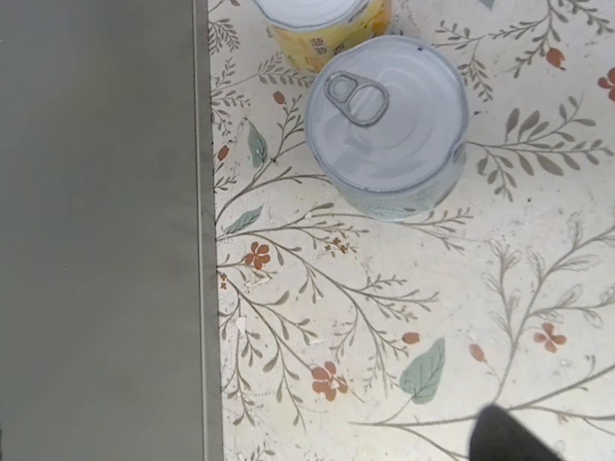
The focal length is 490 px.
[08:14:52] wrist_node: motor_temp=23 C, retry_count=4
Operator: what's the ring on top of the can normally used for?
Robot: it's used for pulling the lid open.
Operator: Estimate the camera's range to the pale can @ 388,121. (in cm) Leave out the unit.
Robot: 23.3
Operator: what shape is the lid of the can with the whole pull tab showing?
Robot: round
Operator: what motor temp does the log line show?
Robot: the log shows a motor temp of 23 c.
Operator: How far into the scene is the spot at pixel 252,205, counting from the camera? (in cm) Leave out the unit.
Robot: 31.0
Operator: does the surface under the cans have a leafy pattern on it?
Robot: yes, it's covered in leaves and branches.
